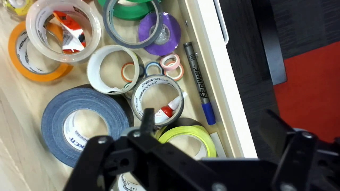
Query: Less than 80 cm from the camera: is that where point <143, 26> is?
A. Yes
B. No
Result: A.
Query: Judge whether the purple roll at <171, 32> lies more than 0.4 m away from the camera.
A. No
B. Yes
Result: A.
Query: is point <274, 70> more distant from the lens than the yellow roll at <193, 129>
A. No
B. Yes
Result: B.
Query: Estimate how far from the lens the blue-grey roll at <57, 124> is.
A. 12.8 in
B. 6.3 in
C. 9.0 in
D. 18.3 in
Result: A.
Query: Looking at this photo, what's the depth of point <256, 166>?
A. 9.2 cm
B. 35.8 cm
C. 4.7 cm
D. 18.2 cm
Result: A.
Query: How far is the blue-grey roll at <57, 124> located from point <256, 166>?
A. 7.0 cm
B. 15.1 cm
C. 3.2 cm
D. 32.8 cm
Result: D.
